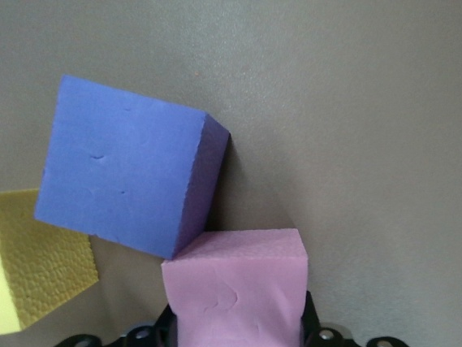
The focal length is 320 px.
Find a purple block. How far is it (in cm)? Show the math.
Position in the image: (132, 166)
Edges: (110, 239), (148, 97)
Size in pixels = √((148 - 110)² + (239 - 97)²) = 147 px
Actual size ≈ 5.9 cm
Distance from the camera = focal length × actual size / size in pixels = 320 × 5.9 / 147 = 12.8 cm
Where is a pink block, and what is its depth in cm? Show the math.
Position in the image: (235, 284)
Edges: (172, 309), (303, 309)
Size in pixels = 303 - 172 = 131 px
Actual size ≈ 5.5 cm
Distance from the camera = focal length × actual size / size in pixels = 320 × 5.5 / 131 = 13.4 cm
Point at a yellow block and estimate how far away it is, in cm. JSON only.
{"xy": [47, 266], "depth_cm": 15.2}
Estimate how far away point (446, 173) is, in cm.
17.9
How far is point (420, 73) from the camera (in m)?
0.174
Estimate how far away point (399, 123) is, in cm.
17.7
